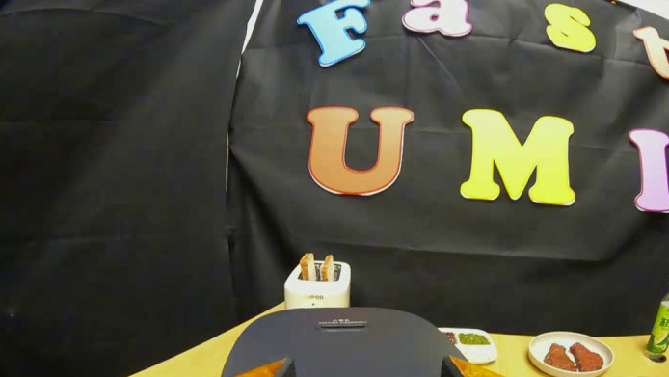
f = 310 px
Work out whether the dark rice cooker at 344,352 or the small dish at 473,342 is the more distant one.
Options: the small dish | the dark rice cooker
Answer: the small dish
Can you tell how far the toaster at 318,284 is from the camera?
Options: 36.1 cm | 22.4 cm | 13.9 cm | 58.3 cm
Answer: 58.3 cm
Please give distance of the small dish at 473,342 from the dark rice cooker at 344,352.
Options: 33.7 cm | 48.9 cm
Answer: 48.9 cm
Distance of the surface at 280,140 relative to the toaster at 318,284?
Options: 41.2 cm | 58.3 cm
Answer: 58.3 cm
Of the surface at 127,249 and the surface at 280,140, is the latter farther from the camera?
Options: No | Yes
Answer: Yes
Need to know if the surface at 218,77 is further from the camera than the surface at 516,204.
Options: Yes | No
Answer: Yes
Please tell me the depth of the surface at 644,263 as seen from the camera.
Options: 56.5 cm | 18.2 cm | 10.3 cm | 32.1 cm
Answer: 56.5 cm
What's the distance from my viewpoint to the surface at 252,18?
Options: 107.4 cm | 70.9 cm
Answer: 107.4 cm
